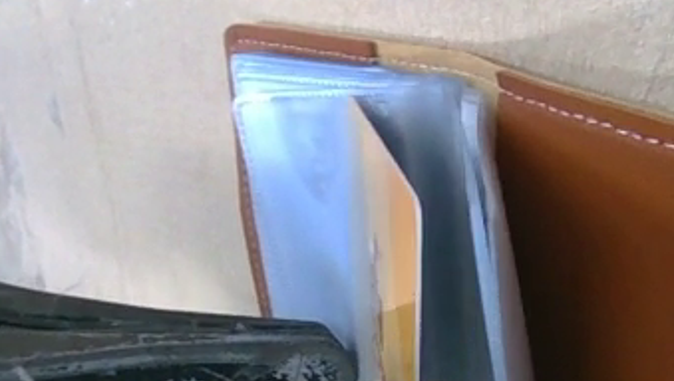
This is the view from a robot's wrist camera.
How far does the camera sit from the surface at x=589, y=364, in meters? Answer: roughly 0.132 m
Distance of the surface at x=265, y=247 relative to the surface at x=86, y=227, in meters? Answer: roughly 0.203 m
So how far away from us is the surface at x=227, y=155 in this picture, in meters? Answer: roughly 0.249 m
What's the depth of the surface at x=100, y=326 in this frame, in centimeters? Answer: roughly 17.5 cm
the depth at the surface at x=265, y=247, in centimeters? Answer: roughly 21.1 cm
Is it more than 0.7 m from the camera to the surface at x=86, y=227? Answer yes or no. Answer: no
